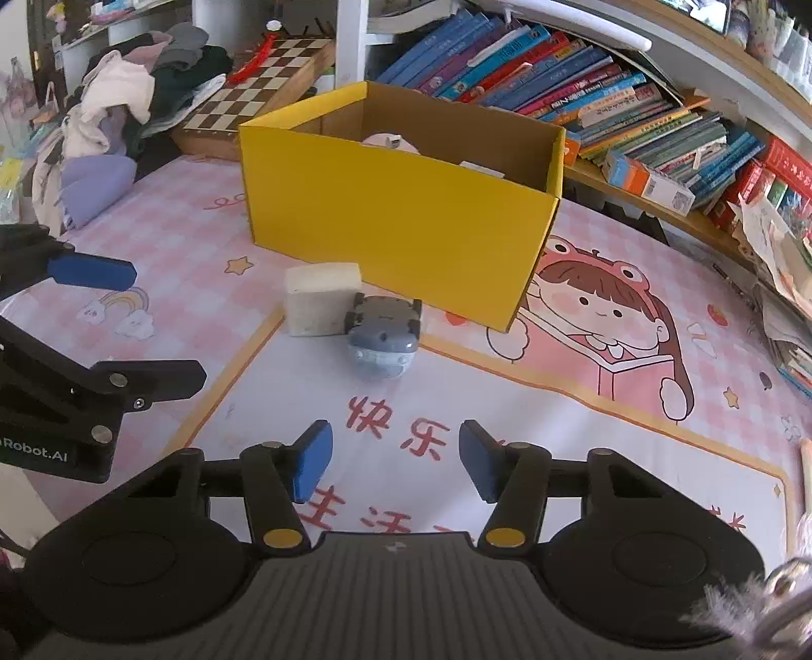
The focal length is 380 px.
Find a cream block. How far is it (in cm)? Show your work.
Position in the image: (321, 300)
Edge pixels: (322, 263), (324, 336)
Span in the image = sqrt((324 - 322)**2 + (336 - 263)**2) = 73 px
Physical span ~ 5.0 cm
Depth = focal length * physical span / span in the image = 380 * 5.0 / 73 = 26.0 cm
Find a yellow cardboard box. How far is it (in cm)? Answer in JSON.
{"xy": [401, 213], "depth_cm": 24.4}
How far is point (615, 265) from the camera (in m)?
0.369
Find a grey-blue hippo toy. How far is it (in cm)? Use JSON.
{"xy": [384, 338], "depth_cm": 20.7}
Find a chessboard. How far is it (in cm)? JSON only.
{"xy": [264, 81], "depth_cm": 45.2}
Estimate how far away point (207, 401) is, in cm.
22.2
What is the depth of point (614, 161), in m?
0.423
